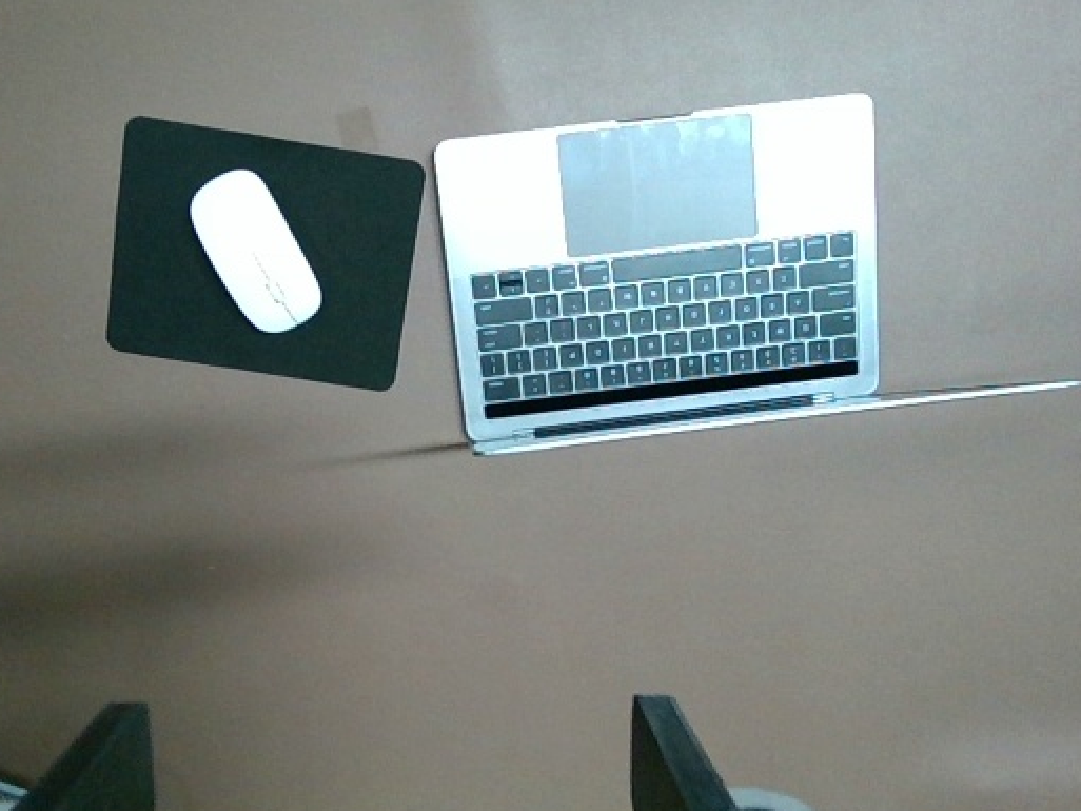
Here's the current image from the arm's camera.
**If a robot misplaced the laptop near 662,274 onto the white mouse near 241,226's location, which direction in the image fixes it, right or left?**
Right.

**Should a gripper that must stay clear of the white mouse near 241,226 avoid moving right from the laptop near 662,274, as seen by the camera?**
No.

